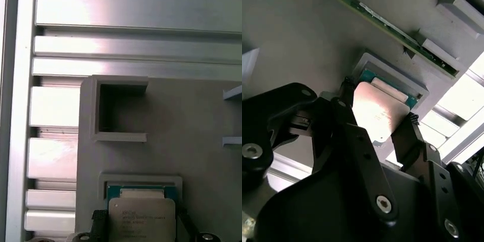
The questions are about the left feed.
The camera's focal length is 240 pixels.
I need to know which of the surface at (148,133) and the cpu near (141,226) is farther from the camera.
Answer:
surface at (148,133)
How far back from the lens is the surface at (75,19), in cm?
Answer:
18.6
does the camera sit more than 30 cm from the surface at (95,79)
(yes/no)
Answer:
No.
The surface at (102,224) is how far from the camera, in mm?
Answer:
131
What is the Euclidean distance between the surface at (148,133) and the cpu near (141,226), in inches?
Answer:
2.5
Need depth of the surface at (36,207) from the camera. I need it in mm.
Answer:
179
